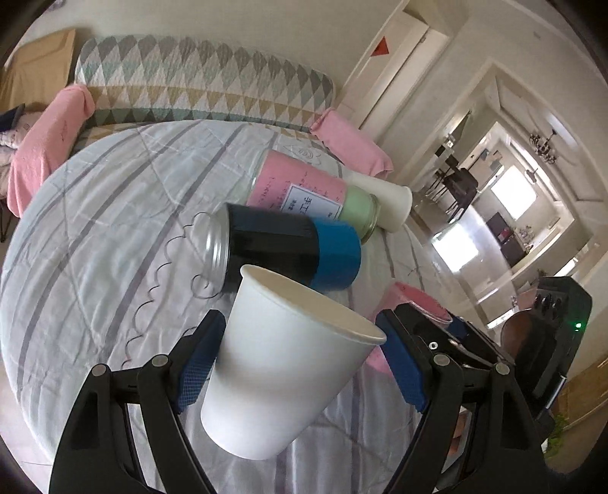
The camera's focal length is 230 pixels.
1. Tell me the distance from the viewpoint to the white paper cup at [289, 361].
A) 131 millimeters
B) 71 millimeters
B
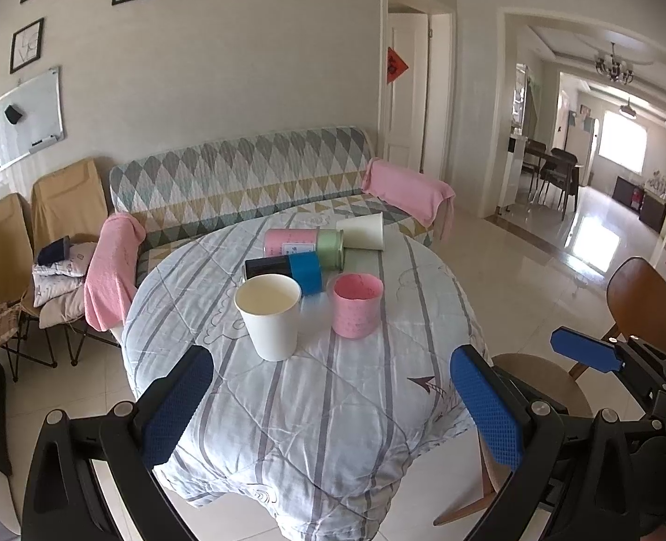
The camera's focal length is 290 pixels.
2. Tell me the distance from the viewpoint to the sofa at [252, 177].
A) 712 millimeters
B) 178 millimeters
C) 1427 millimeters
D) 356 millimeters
C
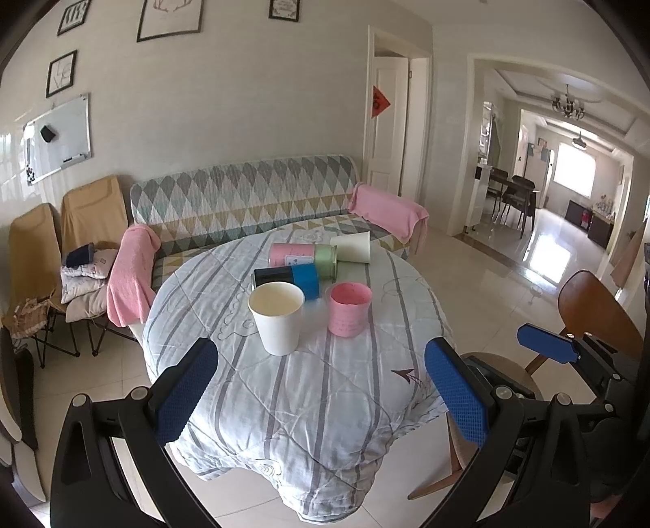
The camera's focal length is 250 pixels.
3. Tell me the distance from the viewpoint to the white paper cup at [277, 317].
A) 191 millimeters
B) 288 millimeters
B
